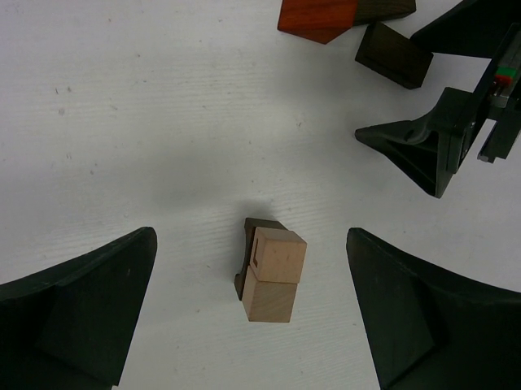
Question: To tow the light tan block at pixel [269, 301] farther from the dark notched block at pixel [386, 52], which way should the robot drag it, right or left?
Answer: left

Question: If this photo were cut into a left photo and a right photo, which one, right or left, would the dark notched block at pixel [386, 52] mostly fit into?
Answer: right

